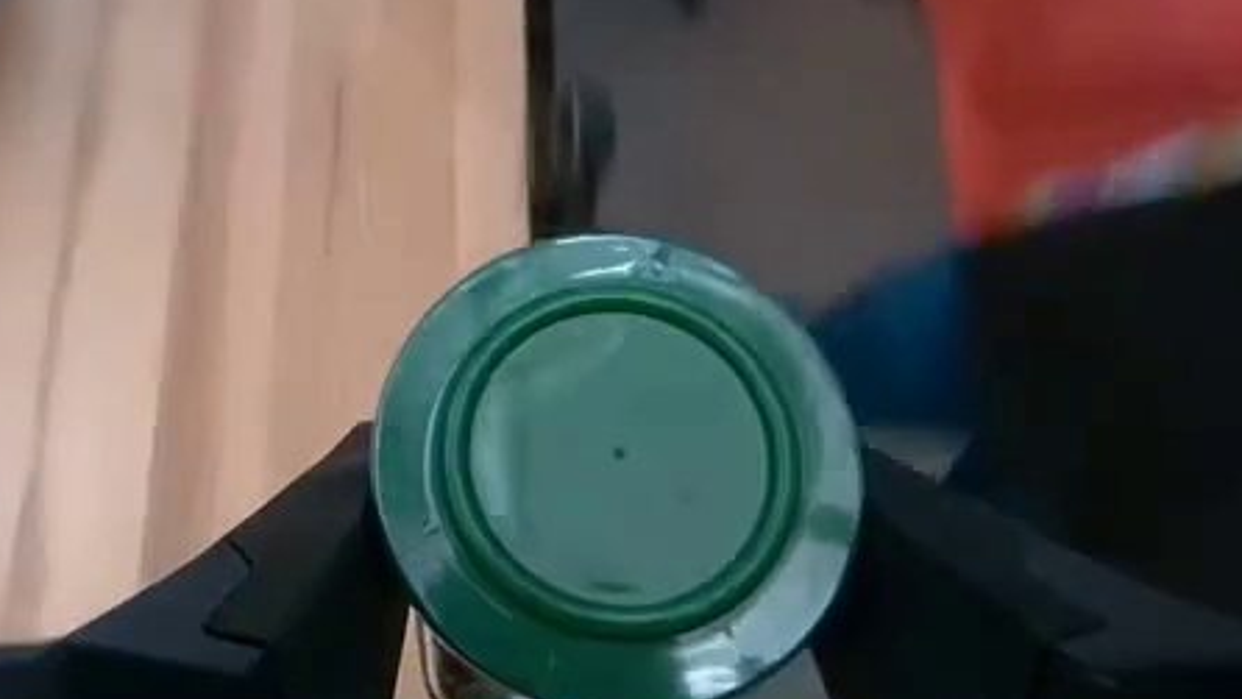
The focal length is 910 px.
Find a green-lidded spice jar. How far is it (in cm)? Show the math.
Location: (616, 472)
Edges: (402, 573), (834, 379)
Apparent span = sqrt((834 - 402)^2 + (573 - 379)^2) = 474 px
Real span ≈ 4.2 cm
Depth = focal length * real span / apparent span = 910 * 4.2 / 474 = 8.1 cm
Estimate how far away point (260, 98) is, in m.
0.453
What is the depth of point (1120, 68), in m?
1.799
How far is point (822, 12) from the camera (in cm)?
207.4
